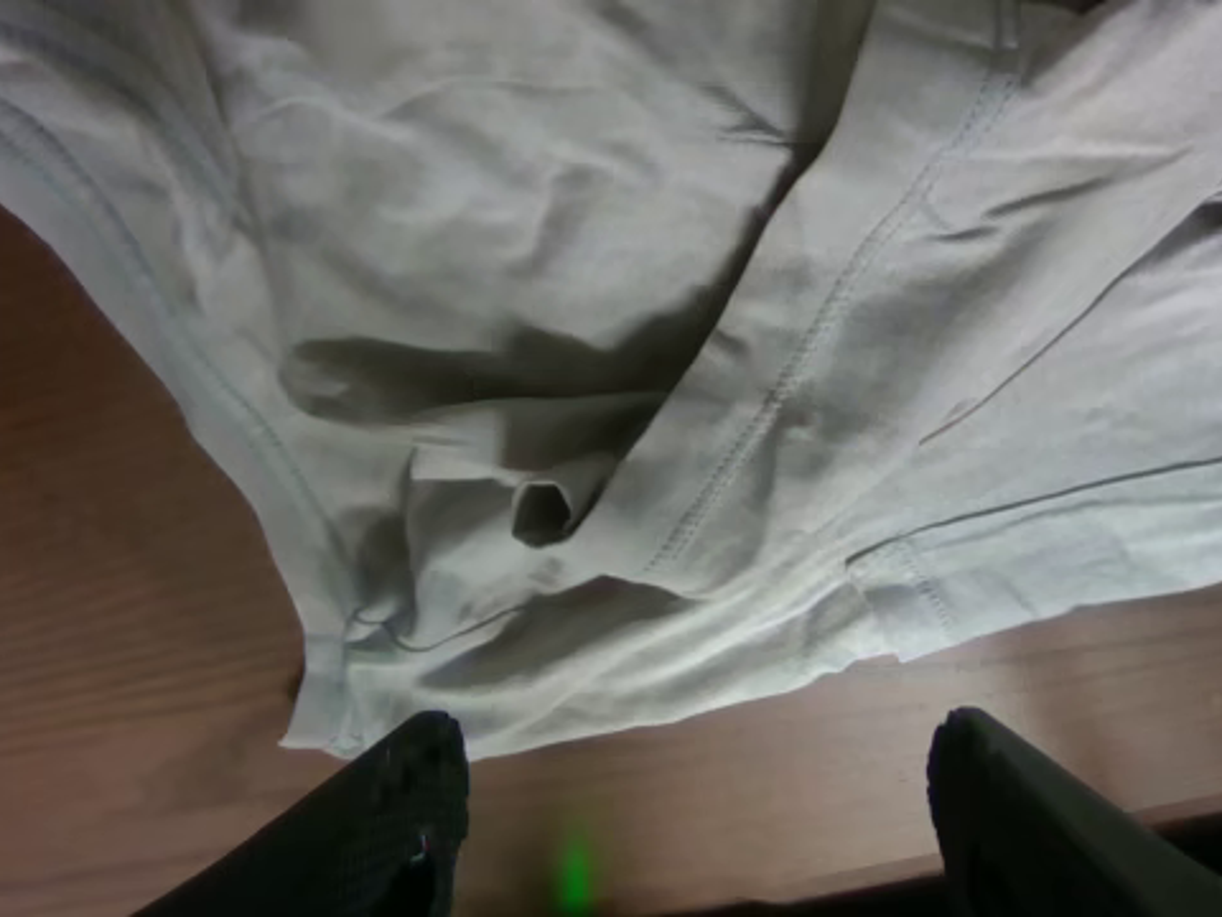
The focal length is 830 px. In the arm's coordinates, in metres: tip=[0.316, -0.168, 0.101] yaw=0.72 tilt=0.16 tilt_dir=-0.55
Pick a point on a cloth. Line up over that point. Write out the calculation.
Cloth: at (759, 342)
Where the gripper would land: (674, 331)
Gap right in the picture ≈ 0.018 m
Gap up in the picture ≈ 0.000 m
Picture right, in the arm's axes = (cos(yaw), sin(yaw)) = (cos(0.72), sin(0.72)) = (0.752, 0.659)
Picture up, in the arm's axes = (-sin(yaw), cos(yaw)) = (-0.659, 0.752)
Move = gap right · picture right + gap up · picture up = 0.018 · (0.752, 0.659) + 0.000 · (-0.659, 0.752) = (0.014, 0.012) m
New position = tip + move = (0.316, -0.168) + (0.014, 0.012) = (0.330, -0.156) m
Length of the move = √(0.014² + 0.012²) = 0.018 m
Already lined up (within 0.02 m)? 0.018 < 0.02, so yes
